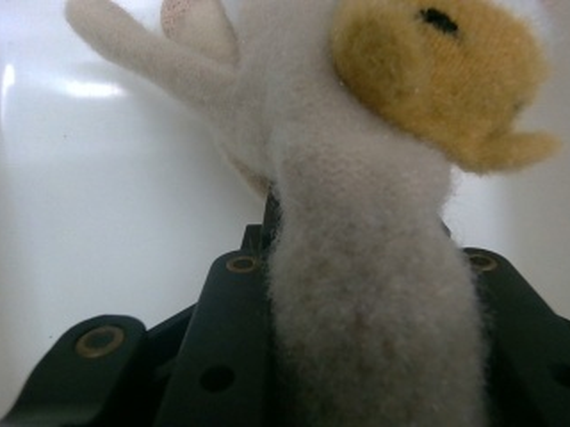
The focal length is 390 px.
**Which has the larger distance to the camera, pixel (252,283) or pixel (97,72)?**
Pixel (97,72).

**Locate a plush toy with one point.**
(371,294)

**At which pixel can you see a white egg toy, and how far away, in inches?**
Can't see any white egg toy.

